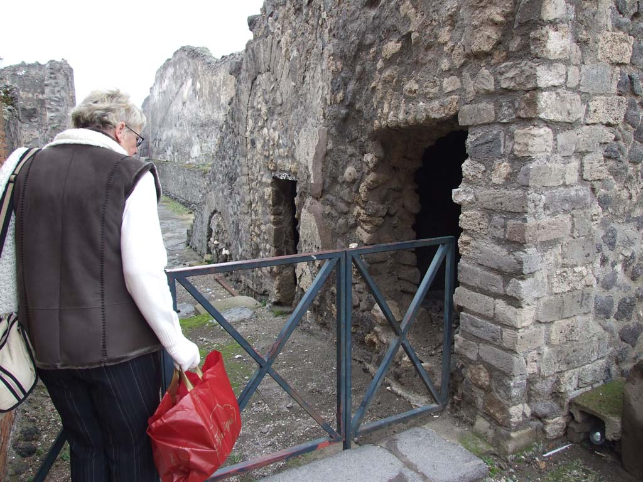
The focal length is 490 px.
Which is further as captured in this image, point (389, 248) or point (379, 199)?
point (379, 199)

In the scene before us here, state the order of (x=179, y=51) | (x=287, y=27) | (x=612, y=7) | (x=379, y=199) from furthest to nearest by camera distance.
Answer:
1. (x=179, y=51)
2. (x=287, y=27)
3. (x=379, y=199)
4. (x=612, y=7)

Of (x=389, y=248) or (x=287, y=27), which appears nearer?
(x=389, y=248)

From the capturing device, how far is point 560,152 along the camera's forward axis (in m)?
2.25

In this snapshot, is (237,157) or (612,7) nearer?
(612,7)

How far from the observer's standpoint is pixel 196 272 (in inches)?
73.9

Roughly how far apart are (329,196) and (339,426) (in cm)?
213

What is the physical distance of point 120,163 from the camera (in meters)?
1.50

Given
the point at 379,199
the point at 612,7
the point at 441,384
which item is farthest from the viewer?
the point at 379,199

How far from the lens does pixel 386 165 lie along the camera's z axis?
3.50m

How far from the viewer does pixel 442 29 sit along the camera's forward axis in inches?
103

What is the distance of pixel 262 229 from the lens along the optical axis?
594 cm

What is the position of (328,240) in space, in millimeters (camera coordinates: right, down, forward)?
(56, -3, 4145)

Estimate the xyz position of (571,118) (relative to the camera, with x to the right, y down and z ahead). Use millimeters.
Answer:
(1158, -568, 2244)

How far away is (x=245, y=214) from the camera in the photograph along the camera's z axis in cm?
659

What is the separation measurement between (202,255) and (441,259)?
6922mm

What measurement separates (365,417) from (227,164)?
4894 millimetres

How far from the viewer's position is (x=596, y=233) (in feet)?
8.15

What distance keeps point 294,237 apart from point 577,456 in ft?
12.7

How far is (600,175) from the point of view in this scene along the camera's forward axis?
2.43 metres

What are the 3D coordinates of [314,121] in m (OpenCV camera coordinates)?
(-0.06, -1.04, 4.20)

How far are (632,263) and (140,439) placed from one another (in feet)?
8.67

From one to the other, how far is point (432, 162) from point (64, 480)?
3.83 m
